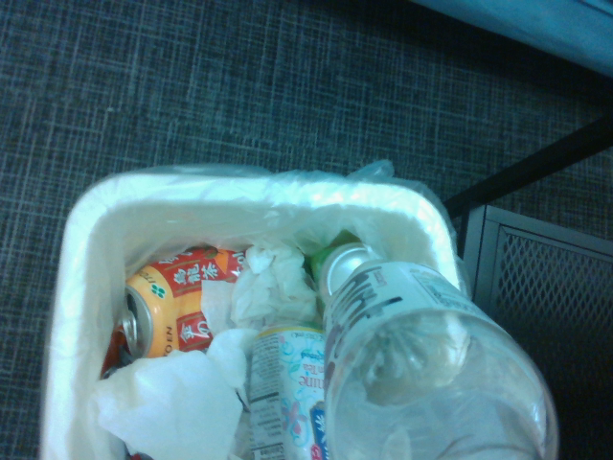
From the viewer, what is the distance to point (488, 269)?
0.47m

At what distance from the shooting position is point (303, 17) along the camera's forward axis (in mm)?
508

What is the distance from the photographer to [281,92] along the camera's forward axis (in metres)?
0.49

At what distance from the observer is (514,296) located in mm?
475

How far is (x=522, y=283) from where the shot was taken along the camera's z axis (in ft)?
1.57

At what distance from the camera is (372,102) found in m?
0.51

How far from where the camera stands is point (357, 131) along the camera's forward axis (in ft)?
1.66
